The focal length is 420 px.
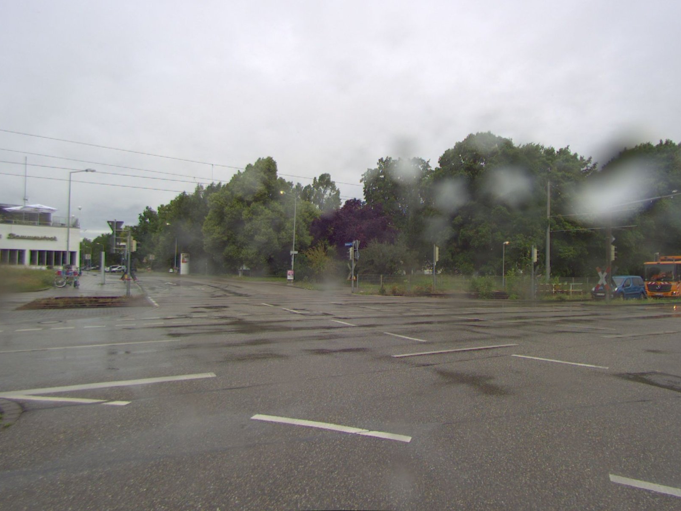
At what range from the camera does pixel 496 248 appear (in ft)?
150

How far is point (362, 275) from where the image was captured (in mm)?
39202

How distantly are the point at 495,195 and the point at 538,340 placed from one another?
1536 inches

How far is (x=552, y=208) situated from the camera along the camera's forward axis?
50944 millimetres

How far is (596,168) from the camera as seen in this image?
55696mm

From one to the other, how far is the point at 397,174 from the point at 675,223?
39.8 meters

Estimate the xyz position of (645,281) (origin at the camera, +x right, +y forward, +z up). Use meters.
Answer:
(23.28, 31.64, -1.90)

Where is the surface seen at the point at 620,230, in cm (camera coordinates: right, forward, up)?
(3442, 5115, 296)

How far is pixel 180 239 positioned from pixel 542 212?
57.3m

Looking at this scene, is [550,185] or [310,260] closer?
[310,260]

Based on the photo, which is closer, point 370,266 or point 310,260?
point 370,266

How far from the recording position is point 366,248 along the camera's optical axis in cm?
4070

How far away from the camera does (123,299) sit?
18537mm

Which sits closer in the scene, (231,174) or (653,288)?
(653,288)

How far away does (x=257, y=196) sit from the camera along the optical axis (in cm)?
5625

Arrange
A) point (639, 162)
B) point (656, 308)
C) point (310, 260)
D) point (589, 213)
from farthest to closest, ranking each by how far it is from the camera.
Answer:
1. point (639, 162)
2. point (589, 213)
3. point (310, 260)
4. point (656, 308)

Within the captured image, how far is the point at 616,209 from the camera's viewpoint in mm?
51183

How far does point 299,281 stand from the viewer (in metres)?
35.6

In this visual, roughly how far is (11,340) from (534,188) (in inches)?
2204

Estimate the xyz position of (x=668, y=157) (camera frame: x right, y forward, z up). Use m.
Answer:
(48.65, 61.57, 13.91)

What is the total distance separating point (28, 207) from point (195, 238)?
2719 cm

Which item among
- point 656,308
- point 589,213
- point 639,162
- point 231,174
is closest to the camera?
point 656,308

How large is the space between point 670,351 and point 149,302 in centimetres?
1704
